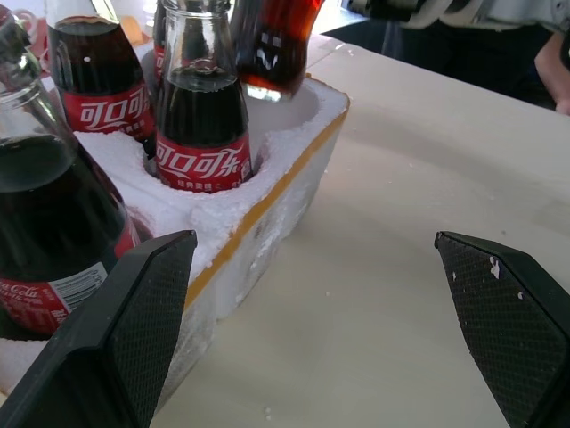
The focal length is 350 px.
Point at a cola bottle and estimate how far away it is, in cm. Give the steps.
Pixel: (95, 67)
Opposite edges: (59, 89), (139, 66)
Span in pixels = sqrt((139 - 59)^2 + (89 - 66)^2) = 83 px
Real span ≈ 4.5 cm
Depth = focal length * real span / span in pixels = 350 * 4.5 / 83 = 19.0 cm
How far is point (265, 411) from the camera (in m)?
0.20
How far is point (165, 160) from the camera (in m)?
0.18
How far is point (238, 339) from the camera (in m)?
0.23
